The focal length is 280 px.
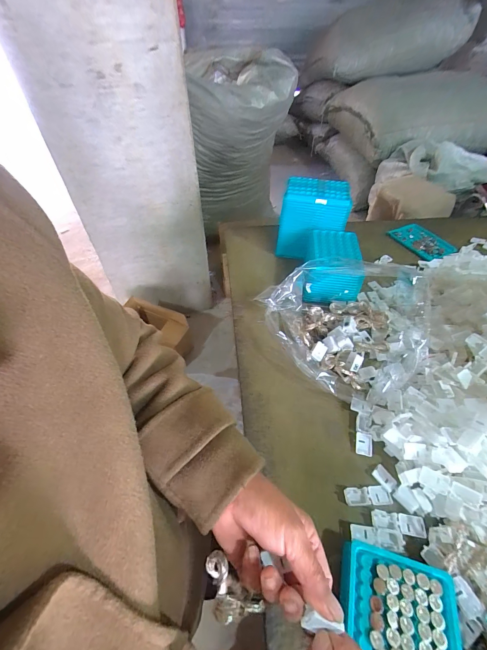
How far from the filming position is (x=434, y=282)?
523 mm

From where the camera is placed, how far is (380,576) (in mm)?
270

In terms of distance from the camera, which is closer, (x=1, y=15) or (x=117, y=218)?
(x=1, y=15)

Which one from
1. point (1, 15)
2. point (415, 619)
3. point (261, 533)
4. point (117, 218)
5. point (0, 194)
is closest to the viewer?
point (0, 194)

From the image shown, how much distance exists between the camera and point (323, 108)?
1.981 m

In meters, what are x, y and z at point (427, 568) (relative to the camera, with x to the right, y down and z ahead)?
(0.177, 0.235, 0.274)

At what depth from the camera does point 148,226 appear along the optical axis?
3.493 feet

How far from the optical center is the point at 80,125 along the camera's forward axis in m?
0.803

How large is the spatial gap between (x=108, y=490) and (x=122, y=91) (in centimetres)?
94.7

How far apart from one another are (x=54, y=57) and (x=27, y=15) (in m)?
0.073

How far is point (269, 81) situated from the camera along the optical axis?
99.9 cm

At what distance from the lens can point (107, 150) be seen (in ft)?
2.818

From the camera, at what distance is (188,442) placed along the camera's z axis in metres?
0.258

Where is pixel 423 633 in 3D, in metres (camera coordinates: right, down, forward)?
(0.156, 0.266, 0.245)

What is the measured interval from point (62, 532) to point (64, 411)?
75 mm

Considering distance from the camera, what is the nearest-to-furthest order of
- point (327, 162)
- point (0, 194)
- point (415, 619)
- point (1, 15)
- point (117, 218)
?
point (0, 194), point (415, 619), point (1, 15), point (117, 218), point (327, 162)

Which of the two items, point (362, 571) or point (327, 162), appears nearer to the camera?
point (362, 571)

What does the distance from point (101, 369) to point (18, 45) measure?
950 mm

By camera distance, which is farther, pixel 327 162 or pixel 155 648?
pixel 327 162

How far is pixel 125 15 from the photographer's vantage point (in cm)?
64.3

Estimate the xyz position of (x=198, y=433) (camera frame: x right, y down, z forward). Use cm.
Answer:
(-4.2, 10.0, 26.3)

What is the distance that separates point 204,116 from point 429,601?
1363mm

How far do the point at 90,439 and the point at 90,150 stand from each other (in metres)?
0.974
